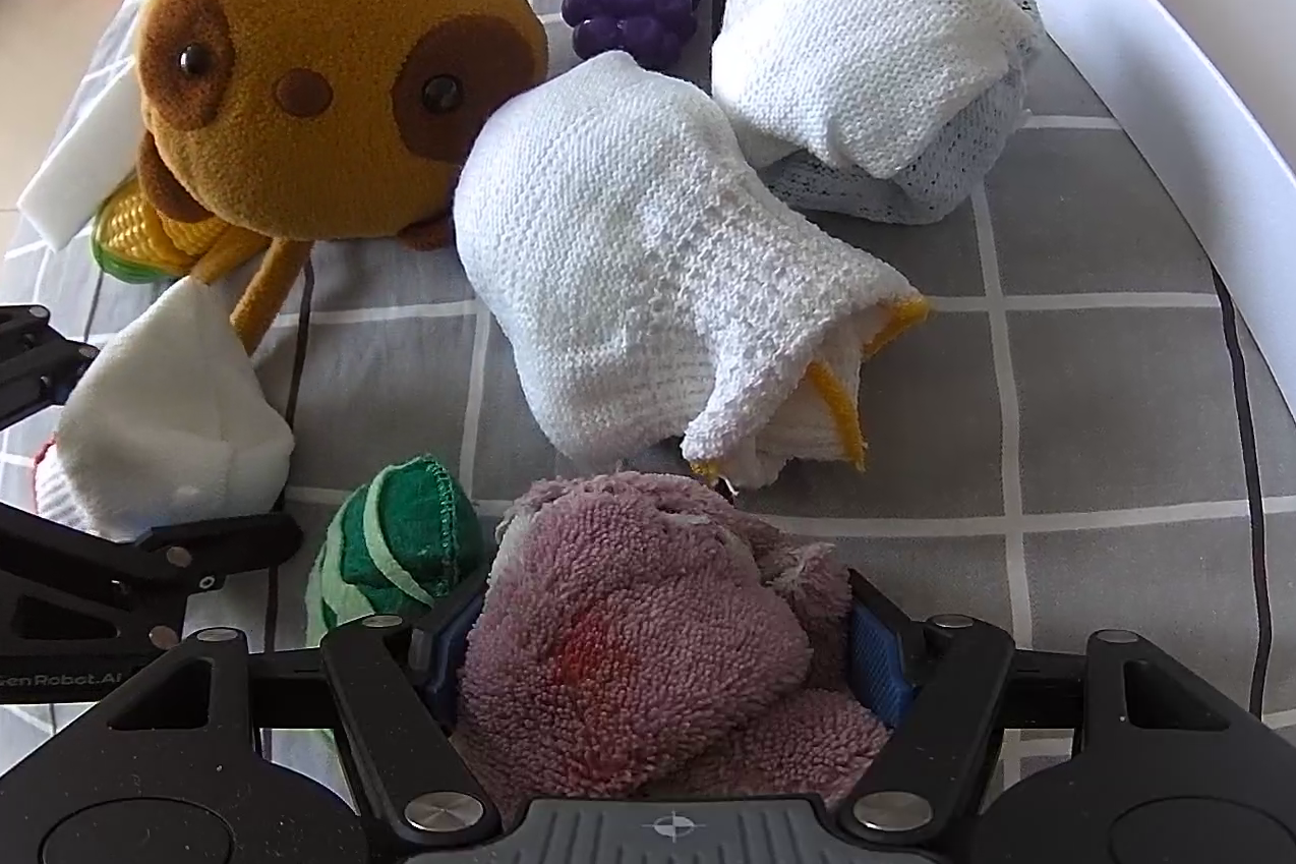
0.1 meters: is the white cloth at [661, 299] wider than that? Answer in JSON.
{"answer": false}
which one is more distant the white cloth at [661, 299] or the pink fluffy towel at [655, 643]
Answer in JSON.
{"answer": "white cloth"}
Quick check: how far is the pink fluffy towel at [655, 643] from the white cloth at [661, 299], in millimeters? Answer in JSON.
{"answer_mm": 69}
